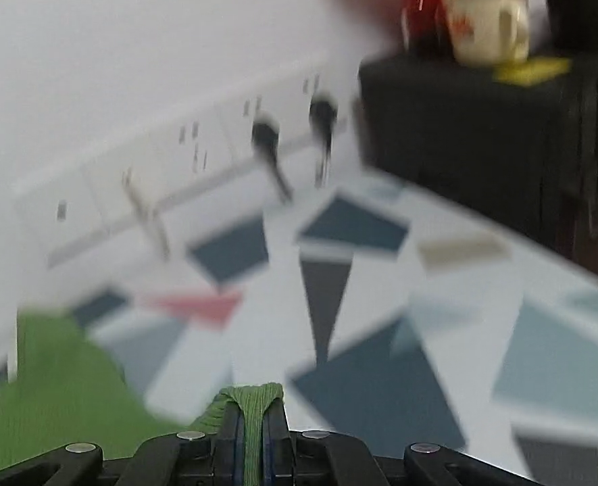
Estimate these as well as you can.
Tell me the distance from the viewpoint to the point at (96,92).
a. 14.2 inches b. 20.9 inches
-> b
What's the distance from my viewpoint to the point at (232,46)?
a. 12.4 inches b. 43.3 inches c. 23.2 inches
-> c
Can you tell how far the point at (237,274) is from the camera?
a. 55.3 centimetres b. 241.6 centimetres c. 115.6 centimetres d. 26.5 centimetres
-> a
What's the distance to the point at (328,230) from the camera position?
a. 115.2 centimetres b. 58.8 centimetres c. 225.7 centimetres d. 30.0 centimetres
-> b
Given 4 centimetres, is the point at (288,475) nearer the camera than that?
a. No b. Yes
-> a
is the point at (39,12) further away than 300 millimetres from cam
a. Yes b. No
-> a
